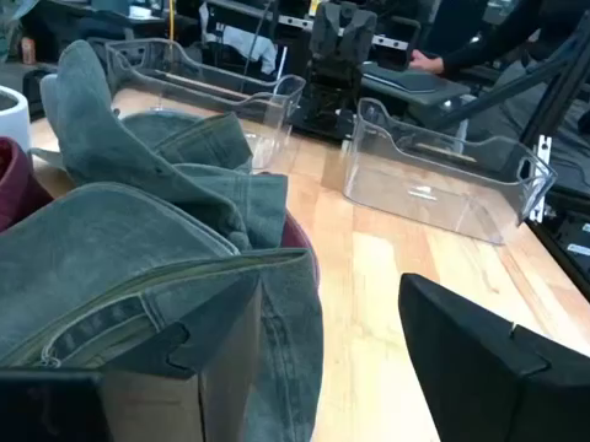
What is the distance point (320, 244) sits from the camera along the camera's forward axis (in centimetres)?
41.5

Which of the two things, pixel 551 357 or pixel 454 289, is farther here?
pixel 454 289

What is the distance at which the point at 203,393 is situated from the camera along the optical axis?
0.062 metres

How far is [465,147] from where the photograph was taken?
1.899 feet

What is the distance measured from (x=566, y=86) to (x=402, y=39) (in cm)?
32.4

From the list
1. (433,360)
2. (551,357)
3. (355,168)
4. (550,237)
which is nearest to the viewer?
(551,357)

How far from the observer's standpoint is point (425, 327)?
88mm

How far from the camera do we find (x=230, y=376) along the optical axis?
3.01 inches

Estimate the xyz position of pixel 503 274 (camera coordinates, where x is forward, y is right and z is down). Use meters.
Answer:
(0.457, 0.238, 0.061)

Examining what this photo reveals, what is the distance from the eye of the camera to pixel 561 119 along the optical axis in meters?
0.673

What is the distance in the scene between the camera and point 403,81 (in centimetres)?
109.3

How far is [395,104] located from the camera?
3.340 feet

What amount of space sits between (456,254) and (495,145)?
0.708 feet

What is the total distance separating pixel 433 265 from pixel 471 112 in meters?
0.397

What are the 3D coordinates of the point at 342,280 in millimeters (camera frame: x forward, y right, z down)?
(370, 43, 55)

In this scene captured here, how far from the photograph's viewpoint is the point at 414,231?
0.499 m

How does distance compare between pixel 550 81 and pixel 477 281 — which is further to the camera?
pixel 550 81

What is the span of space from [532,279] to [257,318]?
0.469 meters

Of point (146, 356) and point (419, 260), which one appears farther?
point (419, 260)

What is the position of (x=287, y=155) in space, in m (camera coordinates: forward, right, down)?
(0.623, -0.013, -0.102)

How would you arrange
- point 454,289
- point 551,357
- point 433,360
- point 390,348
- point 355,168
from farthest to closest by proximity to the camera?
1. point 355,168
2. point 454,289
3. point 390,348
4. point 433,360
5. point 551,357

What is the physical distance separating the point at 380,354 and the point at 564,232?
63.4 cm

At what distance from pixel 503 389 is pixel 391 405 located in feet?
0.734
